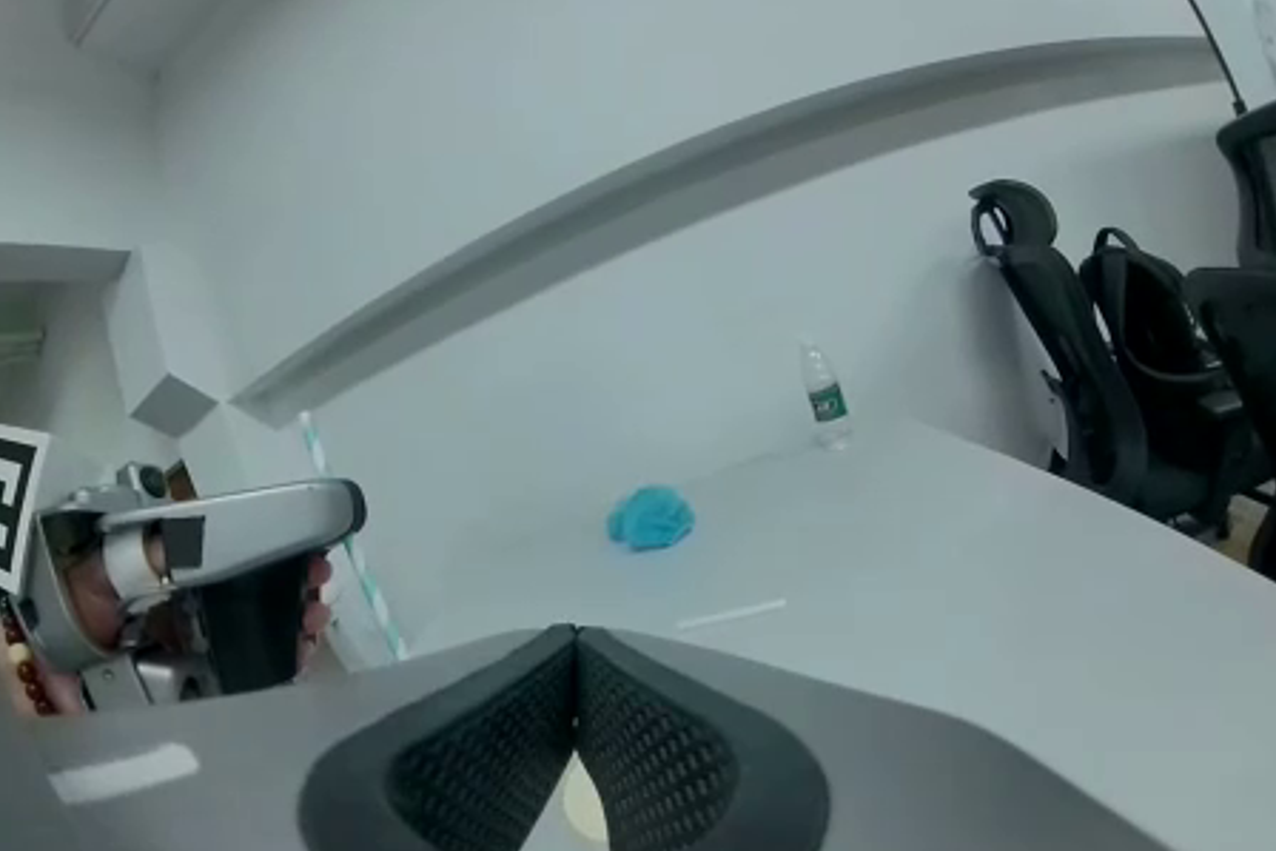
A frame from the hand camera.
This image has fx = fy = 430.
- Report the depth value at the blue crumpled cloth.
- 29.1 in
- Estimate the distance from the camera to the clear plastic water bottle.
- 30.1 in
